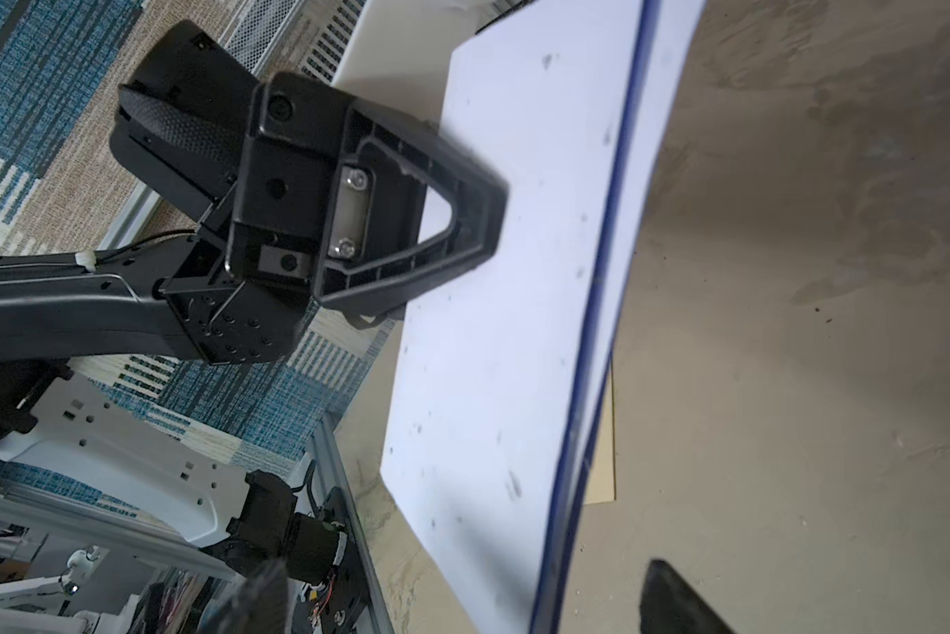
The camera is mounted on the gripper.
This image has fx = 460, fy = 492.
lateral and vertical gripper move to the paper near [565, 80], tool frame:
right 1.9 centimeters and up 8.6 centimeters
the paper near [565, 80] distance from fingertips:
9.7 centimeters
